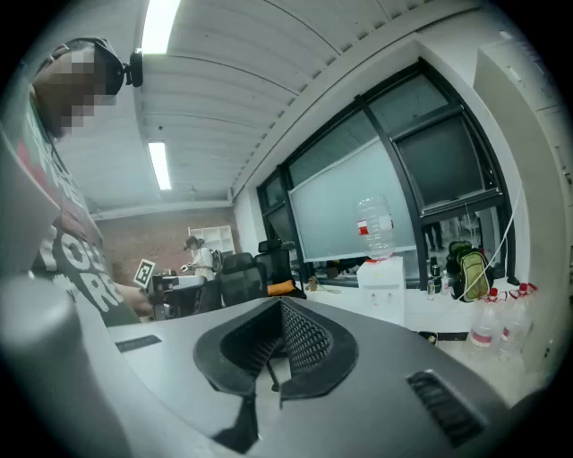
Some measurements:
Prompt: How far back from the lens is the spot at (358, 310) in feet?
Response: about 3.7 feet

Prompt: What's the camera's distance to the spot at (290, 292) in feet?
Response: about 5.3 feet

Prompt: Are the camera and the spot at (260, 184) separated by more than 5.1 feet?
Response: yes

